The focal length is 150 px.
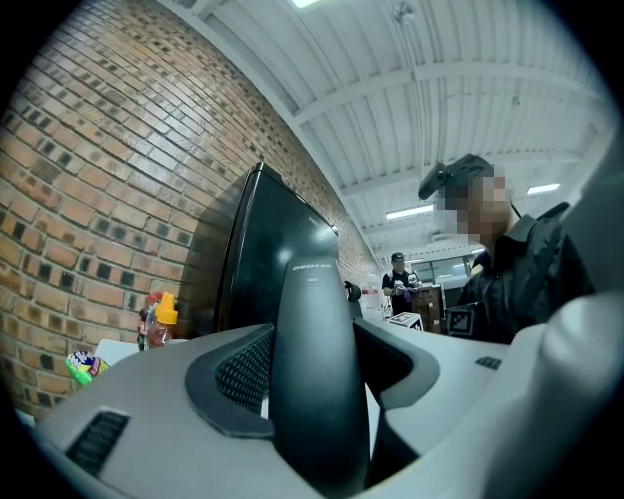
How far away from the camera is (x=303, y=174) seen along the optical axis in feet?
4.26

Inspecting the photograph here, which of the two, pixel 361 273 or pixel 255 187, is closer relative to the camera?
pixel 255 187

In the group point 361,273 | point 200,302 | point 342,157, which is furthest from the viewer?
point 361,273

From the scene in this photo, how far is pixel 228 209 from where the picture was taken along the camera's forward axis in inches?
12.01

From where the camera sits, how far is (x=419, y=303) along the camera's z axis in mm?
1408

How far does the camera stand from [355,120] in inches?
56.37

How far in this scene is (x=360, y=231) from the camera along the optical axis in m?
3.23

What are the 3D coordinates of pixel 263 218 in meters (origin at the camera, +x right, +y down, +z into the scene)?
(-0.094, -0.061, 0.283)

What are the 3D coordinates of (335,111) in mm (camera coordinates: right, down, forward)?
(265, -1558, 1349)

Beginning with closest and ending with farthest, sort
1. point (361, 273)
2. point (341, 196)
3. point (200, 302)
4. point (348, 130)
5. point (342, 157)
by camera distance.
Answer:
point (200, 302)
point (348, 130)
point (342, 157)
point (341, 196)
point (361, 273)

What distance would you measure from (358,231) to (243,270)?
3.05 meters

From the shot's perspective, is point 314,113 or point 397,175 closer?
point 314,113

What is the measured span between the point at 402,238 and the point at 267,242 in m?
4.47

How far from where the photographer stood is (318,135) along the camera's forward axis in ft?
5.41

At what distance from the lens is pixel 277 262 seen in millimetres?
297

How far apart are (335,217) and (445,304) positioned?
5.459 feet

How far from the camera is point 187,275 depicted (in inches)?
15.22

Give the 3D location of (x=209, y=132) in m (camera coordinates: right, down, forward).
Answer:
(-0.479, -0.553, 0.524)

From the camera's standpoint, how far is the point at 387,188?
8.231 ft

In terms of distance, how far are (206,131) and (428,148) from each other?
8.501 ft

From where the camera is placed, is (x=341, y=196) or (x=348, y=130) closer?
(x=348, y=130)

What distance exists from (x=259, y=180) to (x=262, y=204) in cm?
5.6

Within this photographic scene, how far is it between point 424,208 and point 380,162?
130.8cm
